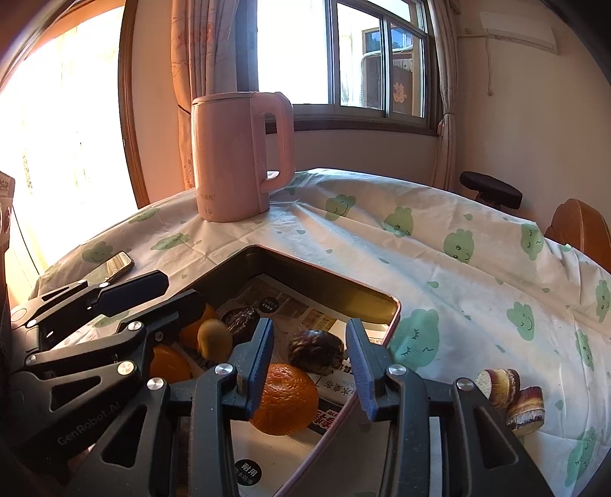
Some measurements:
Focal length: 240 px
Find the depth of the spot at [211, 219]. Roughly is fine.
Approximately 0.37 m.
the spot at [429, 211] further than 0.4 m from cam
Reply YES or NO.
NO.
Of the two, the spot at [375, 96] and the spot at [277, 299], which is closest to the camera?
The spot at [277, 299].
how far away is the spot at [330, 292] from the camera in this shot
Roughly is fine.
Approximately 0.20 m.
Where along the depth axis is the spot at [139, 199], counting from the camera? Roughly is fine.
Approximately 0.82 m.
Camera distance of the spot at [181, 346]? Roughly is fine.
Approximately 0.17 m.
